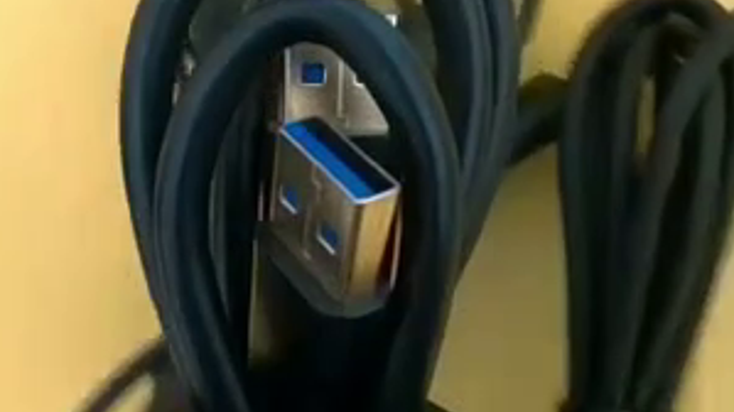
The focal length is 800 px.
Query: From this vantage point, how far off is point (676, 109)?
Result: 5.4 inches
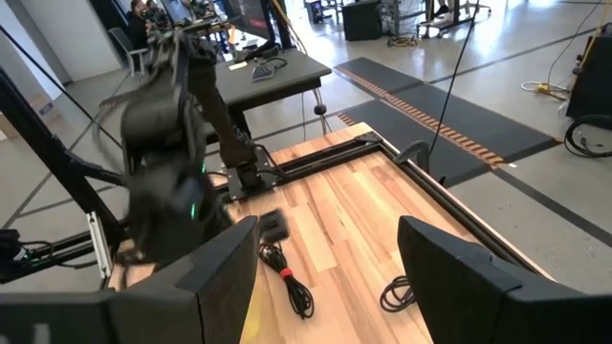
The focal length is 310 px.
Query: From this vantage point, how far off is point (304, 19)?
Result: 253.3 inches
